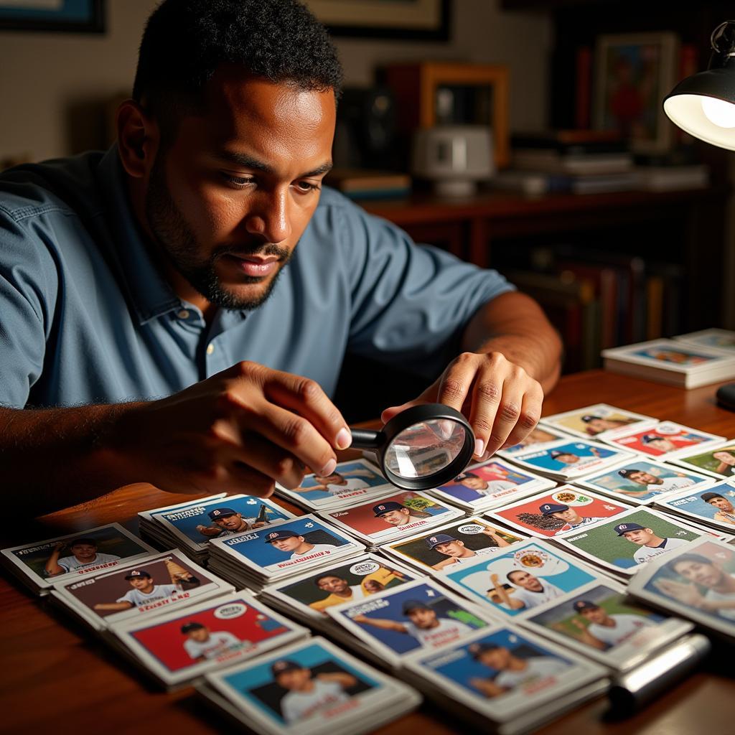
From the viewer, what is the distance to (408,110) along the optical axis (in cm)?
283

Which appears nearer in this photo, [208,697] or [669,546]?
[208,697]

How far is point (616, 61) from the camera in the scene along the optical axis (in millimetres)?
3104

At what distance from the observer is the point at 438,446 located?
1055 mm

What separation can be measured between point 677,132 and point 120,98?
1.83 metres

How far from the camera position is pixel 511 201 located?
2611 mm

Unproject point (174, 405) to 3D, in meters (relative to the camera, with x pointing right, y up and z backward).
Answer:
(-0.20, -0.04, -0.95)

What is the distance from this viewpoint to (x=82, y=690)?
747 millimetres

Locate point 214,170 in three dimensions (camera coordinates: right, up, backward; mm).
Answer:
(-219, 282, -1308)

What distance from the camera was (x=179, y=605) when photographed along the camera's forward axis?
85 centimetres

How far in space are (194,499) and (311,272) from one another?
0.68m

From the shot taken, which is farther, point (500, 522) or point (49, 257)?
point (49, 257)

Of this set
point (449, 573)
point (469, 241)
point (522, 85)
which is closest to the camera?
point (449, 573)

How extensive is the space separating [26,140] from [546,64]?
1879mm

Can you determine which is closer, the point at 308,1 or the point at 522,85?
the point at 308,1

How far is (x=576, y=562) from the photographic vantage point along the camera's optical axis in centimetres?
93

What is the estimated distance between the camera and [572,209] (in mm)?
2744

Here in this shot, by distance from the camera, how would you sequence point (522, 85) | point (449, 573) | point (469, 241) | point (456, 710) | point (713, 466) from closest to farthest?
point (456, 710)
point (449, 573)
point (713, 466)
point (469, 241)
point (522, 85)

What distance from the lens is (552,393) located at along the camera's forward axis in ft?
5.14

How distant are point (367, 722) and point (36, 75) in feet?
6.62

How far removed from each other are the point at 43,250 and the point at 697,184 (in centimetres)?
234

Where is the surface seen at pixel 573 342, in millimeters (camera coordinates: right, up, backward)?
(631, 78, -2803)

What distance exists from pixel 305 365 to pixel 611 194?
4.89 ft
